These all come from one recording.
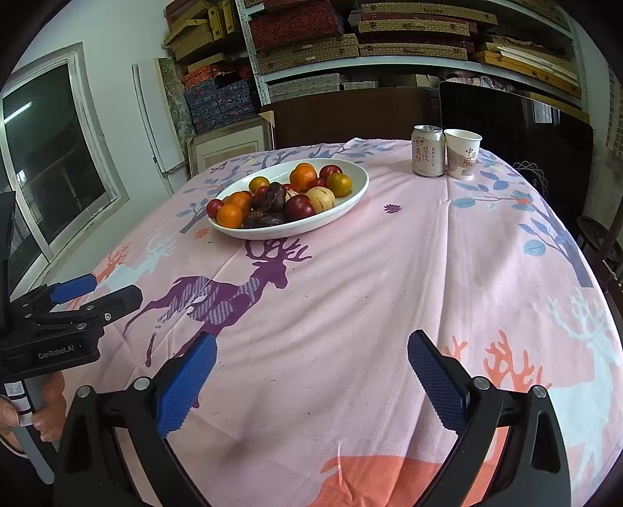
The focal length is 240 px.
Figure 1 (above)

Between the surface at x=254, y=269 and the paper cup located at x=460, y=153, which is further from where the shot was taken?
The paper cup located at x=460, y=153.
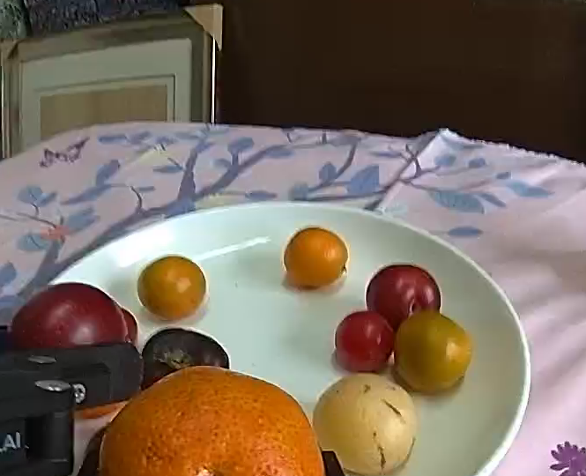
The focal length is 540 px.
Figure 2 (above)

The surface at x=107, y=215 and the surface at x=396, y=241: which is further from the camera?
The surface at x=107, y=215.
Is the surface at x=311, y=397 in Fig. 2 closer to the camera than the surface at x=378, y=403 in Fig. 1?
No.
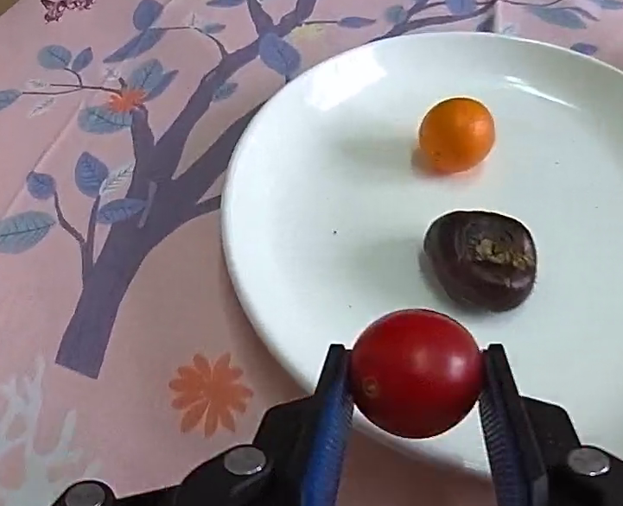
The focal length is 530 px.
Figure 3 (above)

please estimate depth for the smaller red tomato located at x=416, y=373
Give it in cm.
10.3 cm.
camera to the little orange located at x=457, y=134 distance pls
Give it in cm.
23.5 cm.
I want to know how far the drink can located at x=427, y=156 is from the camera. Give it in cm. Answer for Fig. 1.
35.6 cm.
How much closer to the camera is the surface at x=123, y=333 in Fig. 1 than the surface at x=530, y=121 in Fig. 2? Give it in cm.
75.8 cm.
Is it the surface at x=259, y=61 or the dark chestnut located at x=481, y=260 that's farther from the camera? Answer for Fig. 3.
The surface at x=259, y=61.
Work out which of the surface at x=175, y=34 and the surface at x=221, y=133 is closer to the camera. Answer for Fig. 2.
The surface at x=221, y=133.
